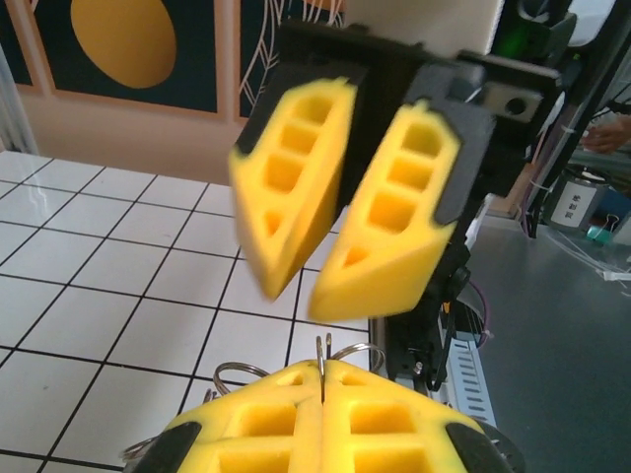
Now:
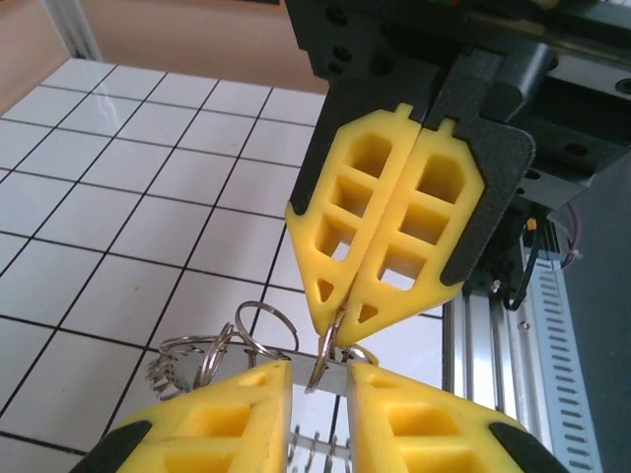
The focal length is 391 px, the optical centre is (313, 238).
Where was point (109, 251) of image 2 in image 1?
[19, 347]
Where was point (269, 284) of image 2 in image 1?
[195, 376]
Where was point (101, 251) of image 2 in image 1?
[8, 348]
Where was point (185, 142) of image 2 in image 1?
[117, 233]
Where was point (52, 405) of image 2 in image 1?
out of view
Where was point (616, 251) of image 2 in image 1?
[522, 330]
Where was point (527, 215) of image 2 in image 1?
[441, 299]
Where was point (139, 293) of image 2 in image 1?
[48, 392]
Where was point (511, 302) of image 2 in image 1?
[433, 382]
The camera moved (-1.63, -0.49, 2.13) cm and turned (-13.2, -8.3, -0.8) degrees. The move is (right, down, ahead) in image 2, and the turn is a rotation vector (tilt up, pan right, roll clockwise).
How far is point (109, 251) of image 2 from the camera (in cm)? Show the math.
Same point in image 1: (19, 347)
Lens distortion: small
Without the rotation = (19, 347) rotated by (13.2, 8.3, 0.8) degrees = (106, 246)
Shift in y = 246 - 251 = -5 px, too small to triangulate
Estimated depth ≈ 46.7 cm
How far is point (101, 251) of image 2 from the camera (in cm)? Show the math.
Same point in image 1: (8, 348)
Lens distortion: small
Without the rotation = (8, 348) rotated by (13.2, 8.3, 0.8) degrees = (98, 246)
Shift in y = 246 - 251 = -5 px, too small to triangulate
Estimated depth ≈ 46.8 cm
